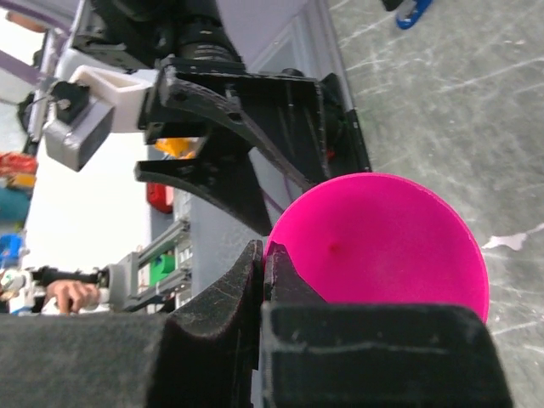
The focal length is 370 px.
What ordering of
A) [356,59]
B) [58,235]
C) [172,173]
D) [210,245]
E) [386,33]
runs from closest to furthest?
[172,173], [386,33], [356,59], [210,245], [58,235]

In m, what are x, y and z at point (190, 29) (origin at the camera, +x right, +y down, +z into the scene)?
(-0.060, -0.129, 0.273)

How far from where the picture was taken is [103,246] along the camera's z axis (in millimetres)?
2455

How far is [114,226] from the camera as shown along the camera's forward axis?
2557 mm

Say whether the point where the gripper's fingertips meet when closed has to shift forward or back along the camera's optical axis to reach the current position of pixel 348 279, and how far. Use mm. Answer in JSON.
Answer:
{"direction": "forward", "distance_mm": 38}

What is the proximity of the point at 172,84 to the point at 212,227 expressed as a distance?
0.623 meters

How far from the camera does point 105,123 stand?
0.772ft

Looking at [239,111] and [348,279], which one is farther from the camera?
[239,111]

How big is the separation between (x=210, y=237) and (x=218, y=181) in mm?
510

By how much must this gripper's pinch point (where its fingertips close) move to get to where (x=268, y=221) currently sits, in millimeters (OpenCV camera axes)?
(-2, -3, 171)

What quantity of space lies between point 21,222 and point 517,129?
287.8 centimetres

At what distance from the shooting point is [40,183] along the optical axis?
242.7 centimetres

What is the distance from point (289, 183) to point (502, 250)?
0.343 m

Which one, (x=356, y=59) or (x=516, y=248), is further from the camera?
(x=356, y=59)

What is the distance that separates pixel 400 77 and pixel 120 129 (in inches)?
15.21

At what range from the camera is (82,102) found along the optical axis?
224mm

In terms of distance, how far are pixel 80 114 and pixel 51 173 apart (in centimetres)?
264.9

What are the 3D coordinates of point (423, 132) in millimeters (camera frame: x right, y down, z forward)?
(188, -89, 448)

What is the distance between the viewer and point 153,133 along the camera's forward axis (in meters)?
0.271

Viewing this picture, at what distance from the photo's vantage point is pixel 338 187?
156 millimetres

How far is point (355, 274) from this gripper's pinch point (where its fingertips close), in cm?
5.9

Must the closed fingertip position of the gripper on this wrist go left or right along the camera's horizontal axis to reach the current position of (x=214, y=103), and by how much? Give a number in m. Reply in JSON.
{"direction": "left", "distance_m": 0.031}

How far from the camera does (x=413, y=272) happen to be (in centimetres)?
16.7

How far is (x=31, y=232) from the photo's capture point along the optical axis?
7.411ft

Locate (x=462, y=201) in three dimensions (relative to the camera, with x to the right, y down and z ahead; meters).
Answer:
(0.209, -0.002, 0.396)

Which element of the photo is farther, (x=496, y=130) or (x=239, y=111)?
(x=496, y=130)

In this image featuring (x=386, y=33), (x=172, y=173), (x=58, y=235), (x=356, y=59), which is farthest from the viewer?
(x=58, y=235)
